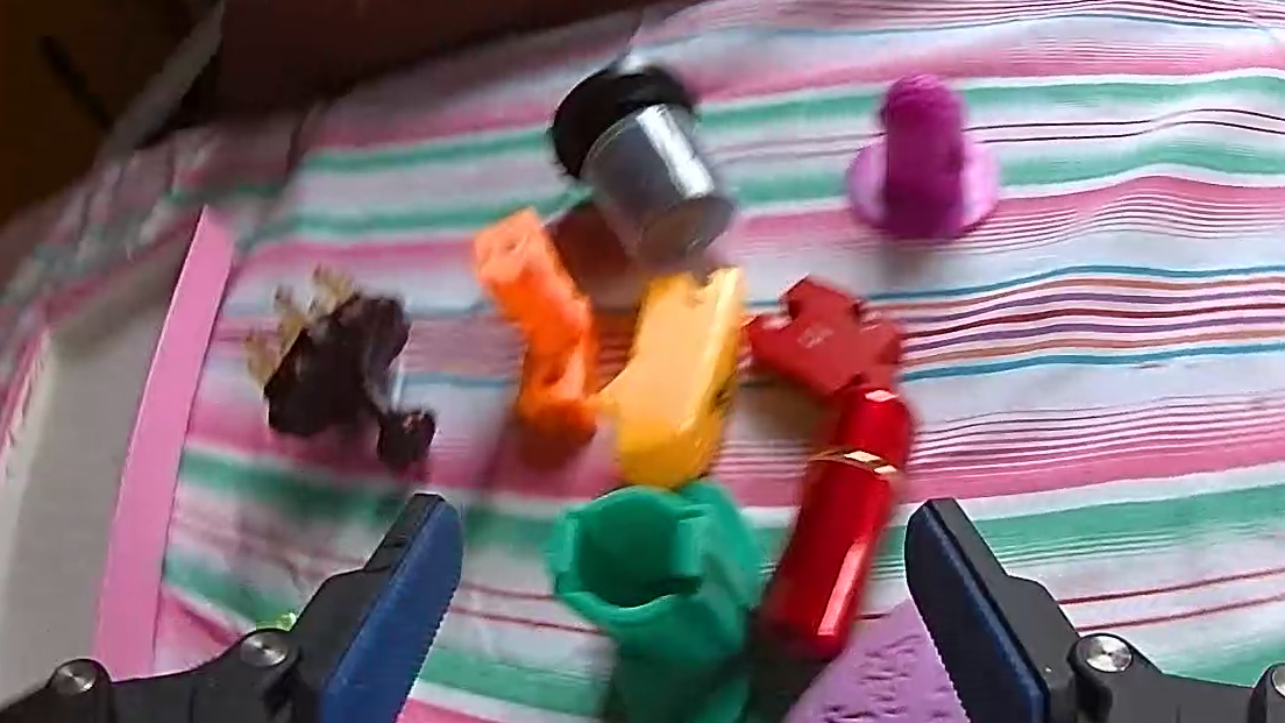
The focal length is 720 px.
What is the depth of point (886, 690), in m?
0.13
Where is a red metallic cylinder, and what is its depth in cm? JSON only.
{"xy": [849, 491], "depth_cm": 16.3}
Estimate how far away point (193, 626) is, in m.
0.20
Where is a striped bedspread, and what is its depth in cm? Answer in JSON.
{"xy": [1218, 387], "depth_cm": 16.7}
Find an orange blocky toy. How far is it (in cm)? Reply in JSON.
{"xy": [519, 266], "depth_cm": 19.1}
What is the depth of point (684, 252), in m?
0.24
